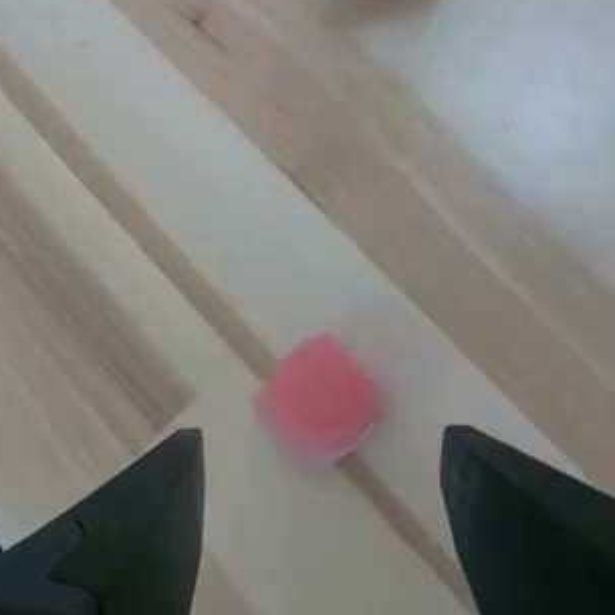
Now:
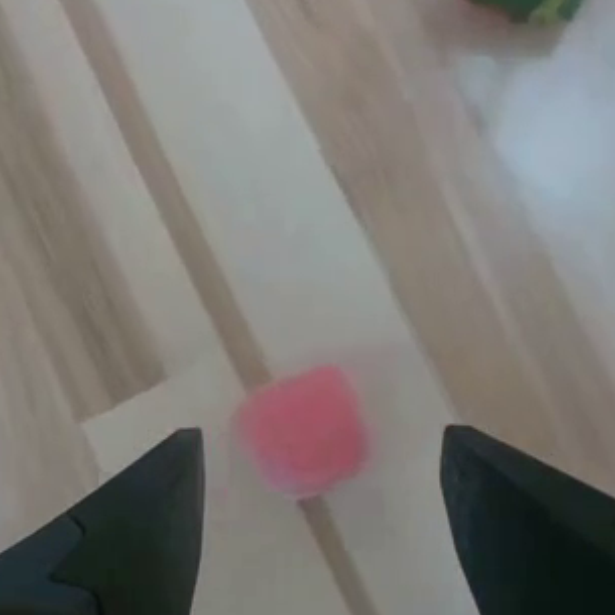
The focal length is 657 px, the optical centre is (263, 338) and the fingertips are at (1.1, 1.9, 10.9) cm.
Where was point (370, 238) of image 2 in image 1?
[332, 217]
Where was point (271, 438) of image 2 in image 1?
[289, 410]
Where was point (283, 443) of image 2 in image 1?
[300, 411]
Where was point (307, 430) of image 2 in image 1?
[319, 395]
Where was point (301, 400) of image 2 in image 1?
[307, 370]
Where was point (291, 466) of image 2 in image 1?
[313, 429]
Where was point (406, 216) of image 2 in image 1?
[359, 187]
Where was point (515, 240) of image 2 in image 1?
[466, 177]
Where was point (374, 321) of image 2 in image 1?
[356, 285]
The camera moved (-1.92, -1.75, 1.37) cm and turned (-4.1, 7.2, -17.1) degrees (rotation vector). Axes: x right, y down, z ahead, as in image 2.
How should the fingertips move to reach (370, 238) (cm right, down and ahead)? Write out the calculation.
In image 1: (332, 217)
Lens distortion: small
Without the rotation = (332, 217) rotated by (4.1, -7.2, 17.1) degrees = (290, 183)
Parallax in x = 290 − 370 = -80 px
Pixels from centre = 290 − 263 = 27 px
Depth = (focal length × move right − pixels from centre × move ahead) ÷ parallax = (657 × (-1.92) − 27 × 1.37) ÷ (-80) = (-1261.44 − 36.99) ÷ (-80) = -1298.43 ÷ (-80) = 16.2 cm
Right of the camera = (x − centre x) × depth ÷ focal length = (370 − 263) × 16.2 ÷ 657 = 2.6 cm
Down from the camera = (y − centre y) × depth ÷ focal length = (238 − 338) × 16.2 ÷ 657 = -2.5 cm
Offset = (right, down, depth) − fingertips = (2.6, -2.5, 16.2) − (1.1, 1.9, 10.9) = (1.5, -4.4, 5.3) cm
Would the fingertips close on that exact spot? no
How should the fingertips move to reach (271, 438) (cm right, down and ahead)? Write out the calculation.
In image 1: (289, 410)
Lens distortion: small
Without the rotation = (289, 410) rotated by (4.1, -7.2, 17.1) degrees = (192, 356)
Parallax in y = 356 − 438 = -82 px
Pixels from centre = 356 − 338 = 18 px
Depth = (focal length × move down − pixels from centre × move ahead) ÷ parallax = (657 × (-1.75) − 18 × 1.37) ÷ (-82) = (-1149.75 − 24.66) ÷ (-82) = -1174.41 ÷ (-82) = 14.3 cm
Right of the camera = (x − centre x) × depth ÷ focal length = (271 − 263) × 14.3 ÷ 657 = 0.2 cm
Down from the camera = (y − centre y) × depth ÷ focal length = (438 − 338) × 14.3 ÷ 657 = 2.2 cm
Offset = (right, down, depth) − fingertips = (0.2, 2.2, 14.3) − (1.1, 1.9, 10.9) = (-0.9, 0.3, 3.4) cm
Would the fingertips close on that exact spot? no
